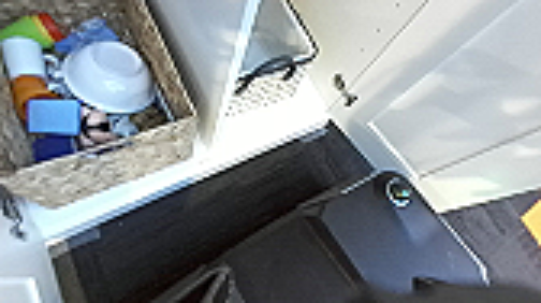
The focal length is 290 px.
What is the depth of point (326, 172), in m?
0.901
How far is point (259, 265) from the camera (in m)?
0.524
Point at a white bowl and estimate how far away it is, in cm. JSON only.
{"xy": [104, 75], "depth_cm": 59.1}
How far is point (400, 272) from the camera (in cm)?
52.9
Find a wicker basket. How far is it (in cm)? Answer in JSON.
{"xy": [56, 182], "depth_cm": 48.0}
